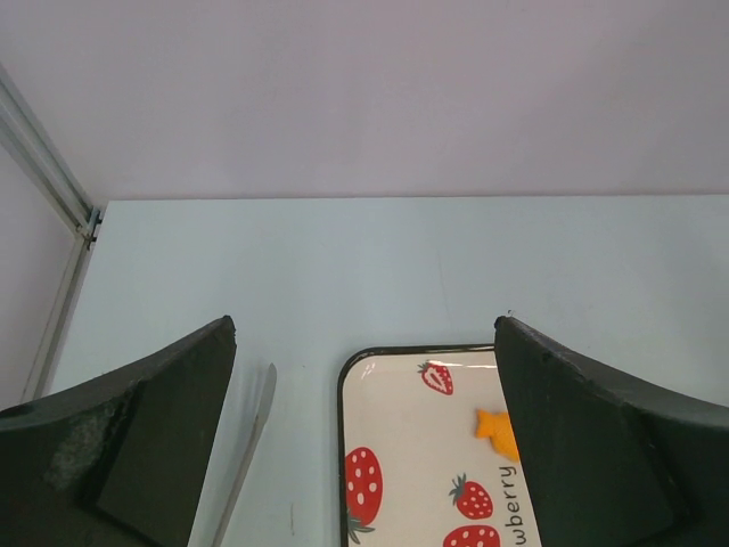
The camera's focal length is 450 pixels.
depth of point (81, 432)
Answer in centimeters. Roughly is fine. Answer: About 7 cm
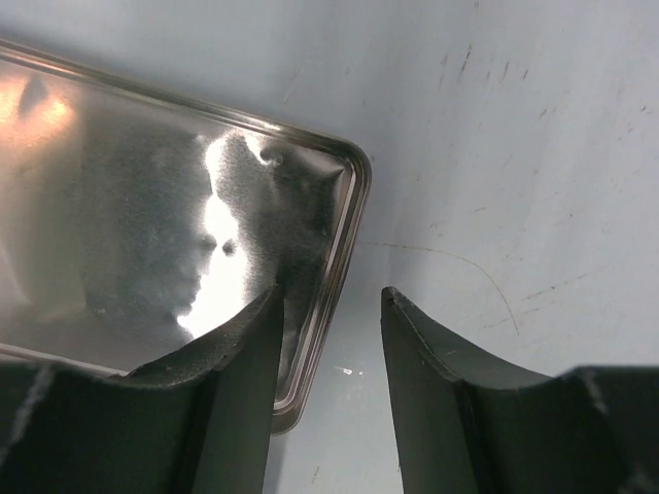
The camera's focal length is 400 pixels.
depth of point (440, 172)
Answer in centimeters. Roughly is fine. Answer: About 15 cm
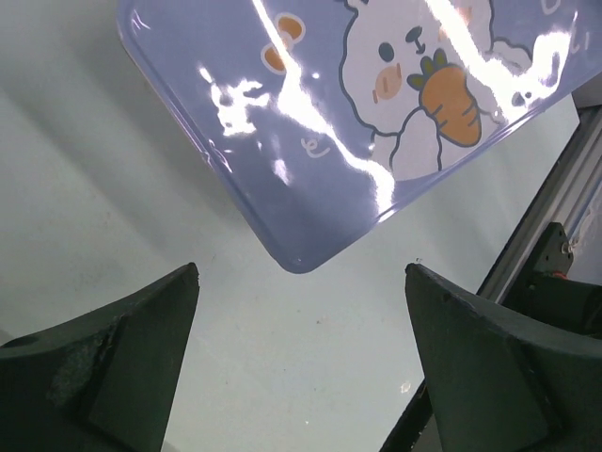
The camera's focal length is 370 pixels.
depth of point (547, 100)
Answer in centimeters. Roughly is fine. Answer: About 16 cm
